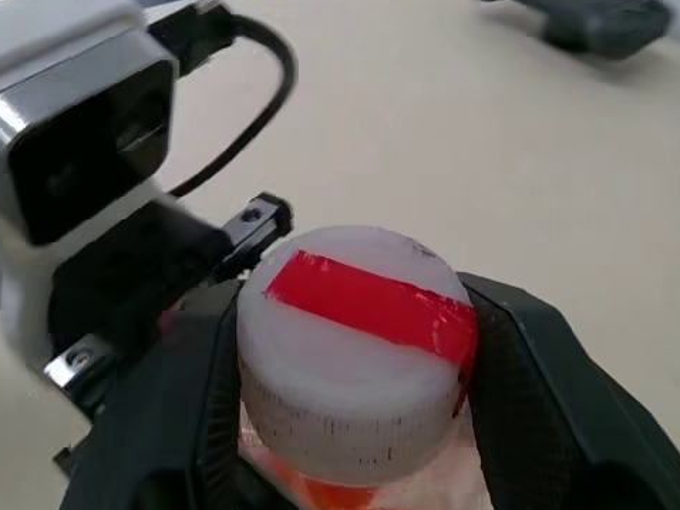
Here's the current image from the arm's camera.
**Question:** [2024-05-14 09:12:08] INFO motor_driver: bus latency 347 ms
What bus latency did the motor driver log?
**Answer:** The motor driver logged a bus latency of 347 ms.

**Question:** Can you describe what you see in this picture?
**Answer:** A black gripper is holding an object with a ridged white cap marked with a red strip, above a pale surface, with a camera-like device and a black cable at the left.

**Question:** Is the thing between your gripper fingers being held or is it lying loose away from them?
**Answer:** Held between the fingers

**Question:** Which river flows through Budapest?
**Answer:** The Danube

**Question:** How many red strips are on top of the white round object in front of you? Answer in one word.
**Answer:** One

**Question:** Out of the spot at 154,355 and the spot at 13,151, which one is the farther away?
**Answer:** The spot at 13,151

